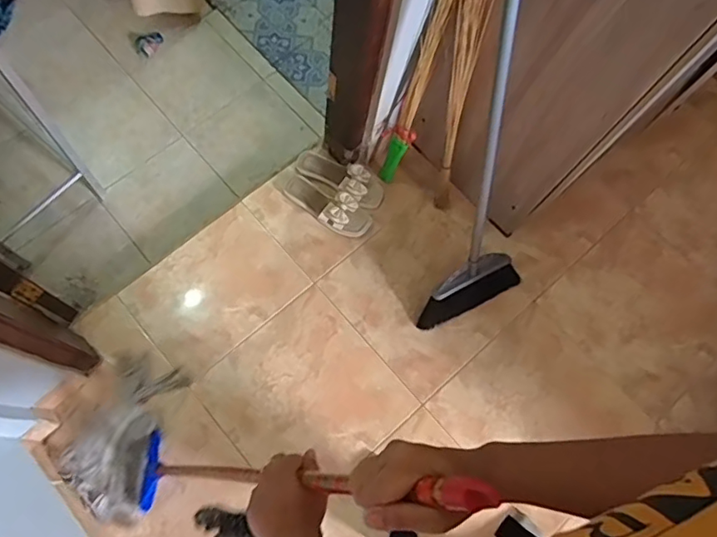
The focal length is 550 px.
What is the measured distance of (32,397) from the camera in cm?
117.1

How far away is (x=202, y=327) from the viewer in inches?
53.27

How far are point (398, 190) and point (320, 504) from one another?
3.450ft

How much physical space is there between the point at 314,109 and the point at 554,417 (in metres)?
1.072

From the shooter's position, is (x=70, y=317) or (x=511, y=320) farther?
(x=511, y=320)

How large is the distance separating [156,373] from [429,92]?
0.955 meters

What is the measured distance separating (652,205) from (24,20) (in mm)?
1932

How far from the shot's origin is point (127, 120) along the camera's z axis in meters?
1.591

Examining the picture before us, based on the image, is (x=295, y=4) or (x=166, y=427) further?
(x=295, y=4)

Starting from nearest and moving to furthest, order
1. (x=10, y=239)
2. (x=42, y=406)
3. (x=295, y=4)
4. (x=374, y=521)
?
1. (x=374, y=521)
2. (x=42, y=406)
3. (x=10, y=239)
4. (x=295, y=4)

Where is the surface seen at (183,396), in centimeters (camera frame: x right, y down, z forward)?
(-42.0, 30.7, 129.7)

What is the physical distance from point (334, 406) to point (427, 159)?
69.8 centimetres

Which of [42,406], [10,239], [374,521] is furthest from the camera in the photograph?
[10,239]

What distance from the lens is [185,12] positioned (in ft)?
5.518

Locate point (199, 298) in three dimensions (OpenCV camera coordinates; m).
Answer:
(-0.404, 0.075, 1.372)

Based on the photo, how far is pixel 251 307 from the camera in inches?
54.25

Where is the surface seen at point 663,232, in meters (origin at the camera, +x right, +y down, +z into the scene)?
(0.826, -0.098, 1.574)

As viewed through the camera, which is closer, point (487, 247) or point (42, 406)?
point (42, 406)

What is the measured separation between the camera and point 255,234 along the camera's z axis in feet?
4.742

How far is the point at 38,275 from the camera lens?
1.391 meters

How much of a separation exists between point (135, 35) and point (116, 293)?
861 mm

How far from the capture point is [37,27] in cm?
165.2

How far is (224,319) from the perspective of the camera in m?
1.365
